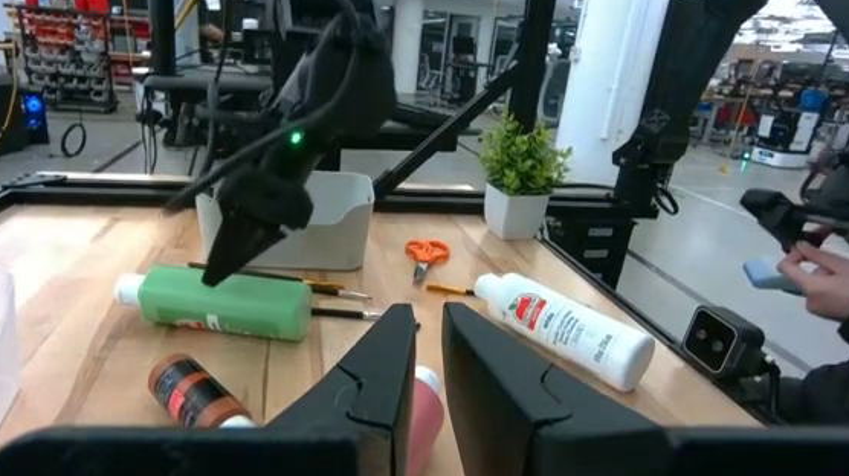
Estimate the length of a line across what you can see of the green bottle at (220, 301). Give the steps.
Real size ≈ 16.6 cm
Edges: (115, 288), (310, 313)
Size in the image = √((310 − 115)² + (313 − 288)²) = 197 px
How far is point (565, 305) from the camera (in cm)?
39.3
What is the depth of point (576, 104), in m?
2.859
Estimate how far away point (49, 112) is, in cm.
415.0
